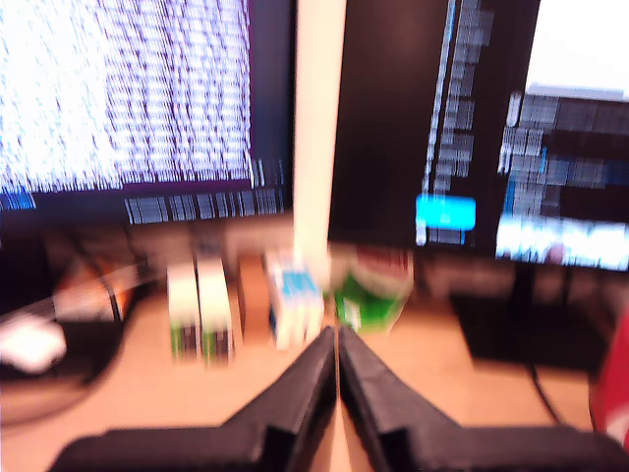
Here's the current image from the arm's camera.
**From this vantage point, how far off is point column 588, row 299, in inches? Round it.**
26in

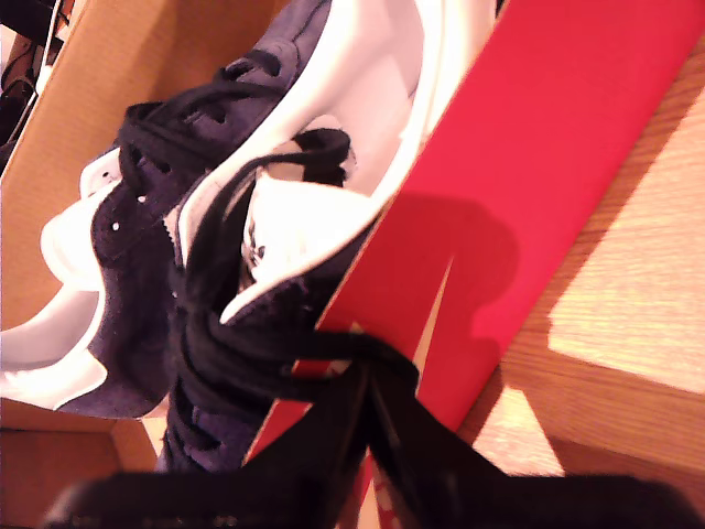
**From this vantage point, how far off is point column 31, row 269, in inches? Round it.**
10in

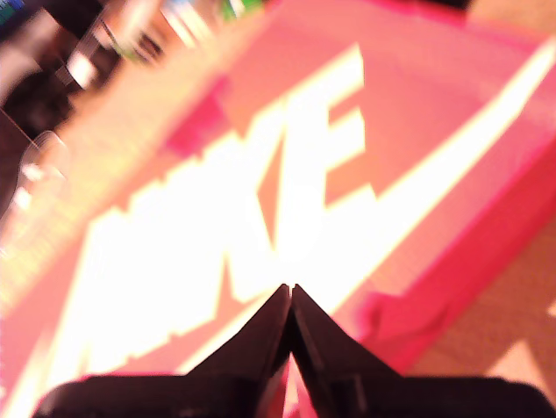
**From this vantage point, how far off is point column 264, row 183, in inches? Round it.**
9in

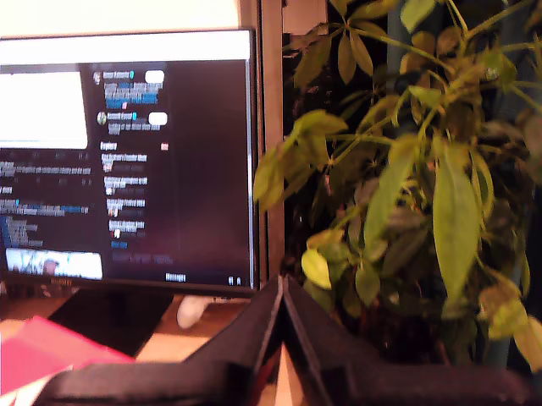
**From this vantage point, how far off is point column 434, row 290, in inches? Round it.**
20in

